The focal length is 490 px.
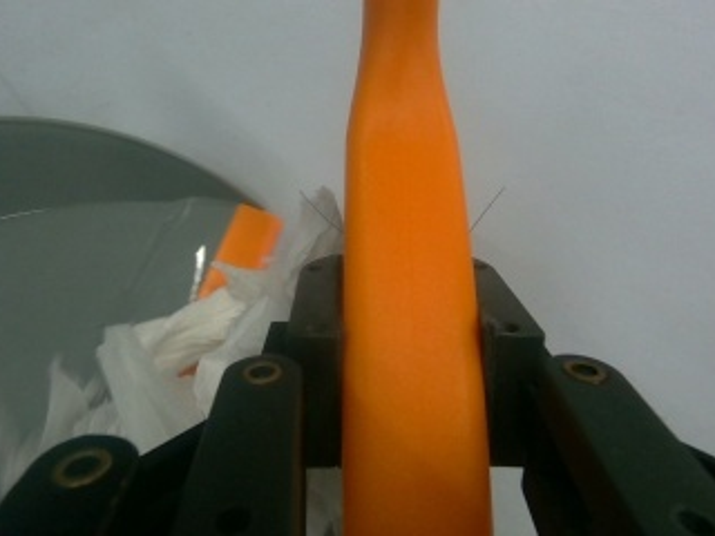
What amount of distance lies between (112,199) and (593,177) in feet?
0.62

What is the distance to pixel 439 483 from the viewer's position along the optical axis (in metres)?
0.07

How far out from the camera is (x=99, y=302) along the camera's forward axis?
17.1 centimetres

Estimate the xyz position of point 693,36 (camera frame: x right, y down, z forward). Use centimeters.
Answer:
(16.1, -11.1, 23.3)

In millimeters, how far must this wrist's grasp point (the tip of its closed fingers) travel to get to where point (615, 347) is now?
93

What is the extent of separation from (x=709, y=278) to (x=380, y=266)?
147 millimetres

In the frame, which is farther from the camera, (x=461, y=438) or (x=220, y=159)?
(x=220, y=159)

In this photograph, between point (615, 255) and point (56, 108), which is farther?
point (56, 108)

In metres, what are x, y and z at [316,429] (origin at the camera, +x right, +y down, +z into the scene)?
(-0.007, 0.026, 0.078)

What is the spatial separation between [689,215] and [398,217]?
0.493ft

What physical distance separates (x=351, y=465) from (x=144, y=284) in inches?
5.05

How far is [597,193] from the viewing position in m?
0.19

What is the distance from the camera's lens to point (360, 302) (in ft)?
0.28

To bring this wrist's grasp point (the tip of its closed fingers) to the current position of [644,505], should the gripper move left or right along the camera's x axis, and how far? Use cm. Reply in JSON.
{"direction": "right", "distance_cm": 2.1}

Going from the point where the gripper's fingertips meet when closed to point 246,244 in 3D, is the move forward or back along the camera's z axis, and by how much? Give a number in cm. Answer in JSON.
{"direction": "forward", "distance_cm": 6.4}

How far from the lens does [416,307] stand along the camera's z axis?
0.271ft

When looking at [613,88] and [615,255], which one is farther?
[613,88]

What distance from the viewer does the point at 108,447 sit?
0.06 meters

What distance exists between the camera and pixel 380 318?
0.08m

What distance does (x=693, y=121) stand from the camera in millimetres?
207

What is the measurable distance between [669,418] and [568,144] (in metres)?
0.11

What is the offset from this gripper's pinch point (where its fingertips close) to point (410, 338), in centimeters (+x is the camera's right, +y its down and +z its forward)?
(0.2, 0.5, -3.3)

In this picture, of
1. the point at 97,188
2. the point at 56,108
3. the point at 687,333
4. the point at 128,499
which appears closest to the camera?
the point at 128,499

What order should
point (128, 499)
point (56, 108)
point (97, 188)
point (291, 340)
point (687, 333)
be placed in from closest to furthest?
point (128, 499) < point (291, 340) < point (687, 333) < point (97, 188) < point (56, 108)

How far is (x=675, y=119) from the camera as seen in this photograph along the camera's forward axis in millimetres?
208

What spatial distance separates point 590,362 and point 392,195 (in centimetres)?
4.5

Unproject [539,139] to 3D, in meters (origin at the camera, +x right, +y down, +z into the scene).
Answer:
(0.076, -0.053, 0.203)
